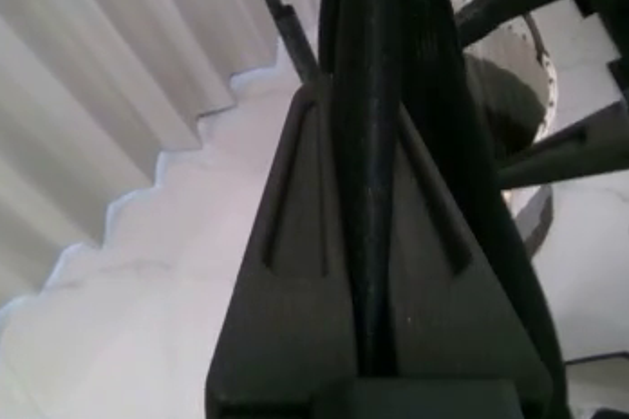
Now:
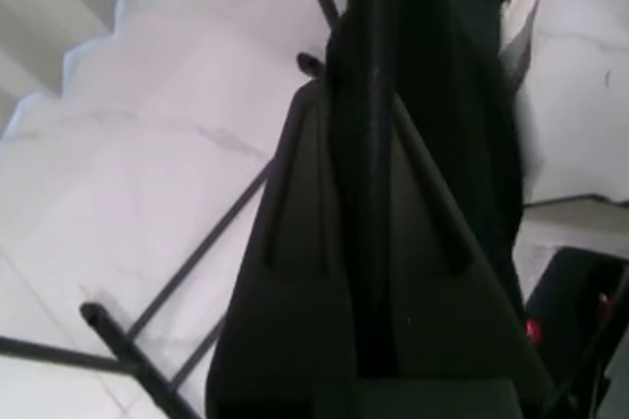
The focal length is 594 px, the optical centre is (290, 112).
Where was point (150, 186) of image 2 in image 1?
[185, 338]
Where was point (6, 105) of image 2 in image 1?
[50, 255]
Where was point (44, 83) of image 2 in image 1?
[87, 233]
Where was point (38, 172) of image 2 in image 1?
[76, 322]
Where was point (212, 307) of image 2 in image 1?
out of view
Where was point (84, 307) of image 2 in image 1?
out of view
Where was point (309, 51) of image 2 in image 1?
hidden
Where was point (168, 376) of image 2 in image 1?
out of view
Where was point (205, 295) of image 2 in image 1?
out of view
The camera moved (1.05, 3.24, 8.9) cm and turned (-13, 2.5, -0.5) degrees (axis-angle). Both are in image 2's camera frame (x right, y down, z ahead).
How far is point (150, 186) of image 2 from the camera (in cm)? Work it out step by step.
In image 1: (185, 338)
Lens distortion: small
Without the rotation = (185, 338) rotated by (13, -2.5, 0.5) degrees = (163, 194)
Parallax in x = 163 - 150 = 13 px
Pixels from centre = 163 - 290 = -127 px
Depth = (focal length * move right - pixels from centre * move ahead) / parallax = (594 * 1.05 - (-127) * 8.9) / 13 = (623.7 - (-1130.3)) / 13 = 1754 / 13 = 134.9 cm
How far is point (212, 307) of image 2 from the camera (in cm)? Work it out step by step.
In image 1: out of view, so can't triangulate
Depth by eye ~ 117.2 cm
